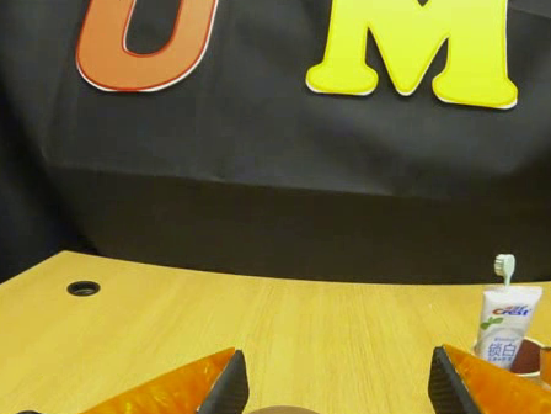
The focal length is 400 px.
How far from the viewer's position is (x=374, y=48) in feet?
1.841

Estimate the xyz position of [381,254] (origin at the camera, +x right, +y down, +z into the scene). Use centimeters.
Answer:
(17.2, 8.9, 62.0)

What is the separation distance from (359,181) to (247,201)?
0.178m

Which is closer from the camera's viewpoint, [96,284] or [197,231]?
[96,284]

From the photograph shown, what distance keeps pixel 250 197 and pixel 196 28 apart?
332mm

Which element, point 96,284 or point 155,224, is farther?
point 155,224

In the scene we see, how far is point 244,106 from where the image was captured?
599mm

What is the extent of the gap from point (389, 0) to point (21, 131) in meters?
0.684

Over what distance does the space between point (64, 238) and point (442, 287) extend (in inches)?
27.51

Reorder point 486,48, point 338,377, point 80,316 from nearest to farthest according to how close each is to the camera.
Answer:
point 338,377 → point 80,316 → point 486,48

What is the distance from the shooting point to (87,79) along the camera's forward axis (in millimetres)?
600

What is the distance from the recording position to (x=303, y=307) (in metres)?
0.550

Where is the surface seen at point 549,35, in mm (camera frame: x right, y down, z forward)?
(466, -348, 504)

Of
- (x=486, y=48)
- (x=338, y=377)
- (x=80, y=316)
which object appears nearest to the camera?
(x=338, y=377)

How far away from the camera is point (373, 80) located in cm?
56.9

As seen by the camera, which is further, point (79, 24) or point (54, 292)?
point (79, 24)

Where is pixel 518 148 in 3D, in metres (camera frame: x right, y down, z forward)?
(0.392, -0.108, 0.546)

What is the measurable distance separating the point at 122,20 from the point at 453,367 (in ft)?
2.377

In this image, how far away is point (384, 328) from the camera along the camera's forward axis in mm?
475

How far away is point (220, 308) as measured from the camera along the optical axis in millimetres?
531

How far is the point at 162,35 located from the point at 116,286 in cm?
46.2

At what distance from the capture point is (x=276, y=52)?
0.584m

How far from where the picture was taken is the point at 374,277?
0.633 meters
